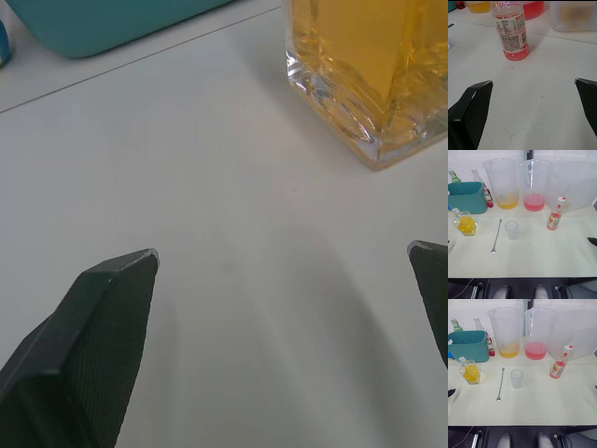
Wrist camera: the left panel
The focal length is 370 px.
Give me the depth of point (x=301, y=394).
About 12.5 centimetres
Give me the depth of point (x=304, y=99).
About 20.5 centimetres
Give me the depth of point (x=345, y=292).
About 14.3 centimetres
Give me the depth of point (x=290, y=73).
About 20.6 centimetres
